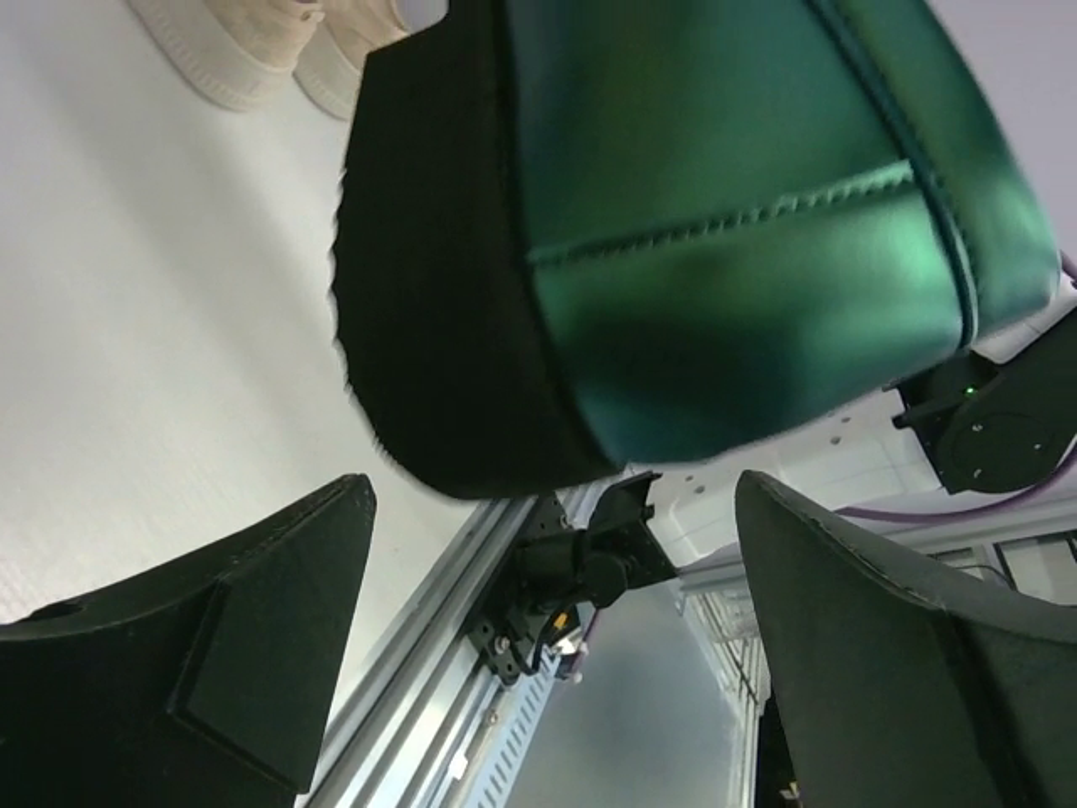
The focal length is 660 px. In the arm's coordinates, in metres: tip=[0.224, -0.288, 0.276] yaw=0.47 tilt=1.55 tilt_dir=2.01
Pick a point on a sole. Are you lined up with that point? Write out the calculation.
Sole: pixel (185, 29)
Going straight down, the gripper lands at: (23, 667)
Gap right in the picture ~ -0.091 m (measured in the arm's xy plane; from this camera angle, the point appears right of the landing spot)
Gap up in the picture ~ 0.360 m
Picture right, in the arm's axes = (cos(yaw), sin(yaw)) = (cos(0.47), sin(0.47)) = (0.892, 0.453)
Picture up, in the arm's axes = (-sin(yaw), cos(yaw)) = (-0.453, 0.892)
Move = gap right * picture right + gap up * picture up = -0.091 * (0.892, 0.453) + 0.360 * (-0.453, 0.892) = (-0.244, 0.280) m
New position = tip + move = (0.224, -0.288) + (-0.244, 0.280) = (-0.020, -0.008) m
Length of the move = sqrt((-0.244)**2 + 0.280**2) = 0.371 m
Lined up (within 0.02 m)? 0.371 >= 0.02, so no
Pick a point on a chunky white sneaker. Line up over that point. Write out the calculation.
Chunky white sneaker: pixel (238, 49)
Going straight down, the gripper lands at: (23, 667)
Gap right in the picture ~ -0.064 m (measured in the arm's xy plane; from this camera angle, the point appears right of the landing spot)
Gap up in the picture ~ 0.359 m
Picture right, in the arm's axes = (cos(yaw), sin(yaw)) = (cos(0.47), sin(0.47)) = (0.892, 0.453)
Picture up, in the arm's axes = (-sin(yaw), cos(yaw)) = (-0.453, 0.892)
Move = gap right * picture right + gap up * picture up = -0.064 * (0.892, 0.453) + 0.359 * (-0.453, 0.892) = (-0.220, 0.291) m
New position = tip + move = (0.224, -0.288) + (-0.220, 0.291) = (0.004, 0.003) m
Length of the move = sqrt((-0.220)**2 + 0.291**2) = 0.365 m
Lined up before the move (within 0.02 m)? 0.365 >= 0.02, so no
